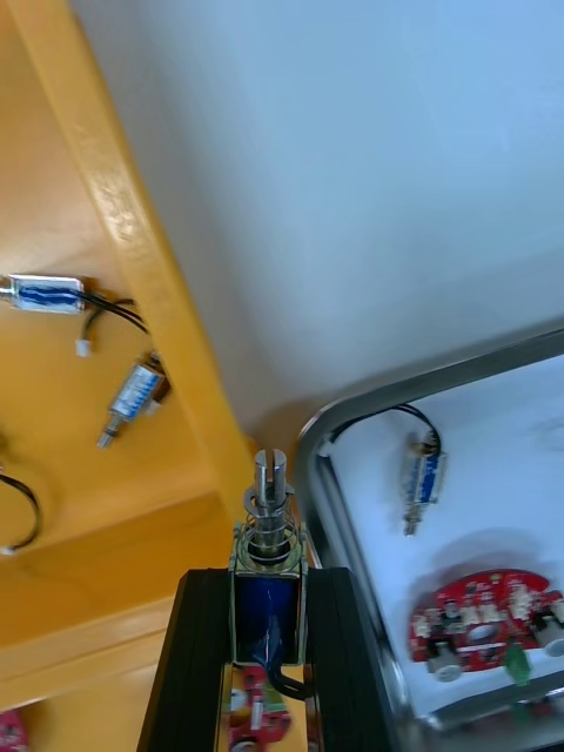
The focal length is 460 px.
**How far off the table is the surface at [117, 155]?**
6.6 cm

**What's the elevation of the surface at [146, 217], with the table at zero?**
6.6 cm

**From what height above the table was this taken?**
22.3 cm

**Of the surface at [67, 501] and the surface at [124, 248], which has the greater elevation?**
The surface at [124, 248]

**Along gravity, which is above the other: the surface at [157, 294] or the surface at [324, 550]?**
The surface at [157, 294]

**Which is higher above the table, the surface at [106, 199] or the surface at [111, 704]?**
The surface at [106, 199]

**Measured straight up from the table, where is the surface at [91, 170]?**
6.6 cm

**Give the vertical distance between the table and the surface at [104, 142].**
6.6 cm

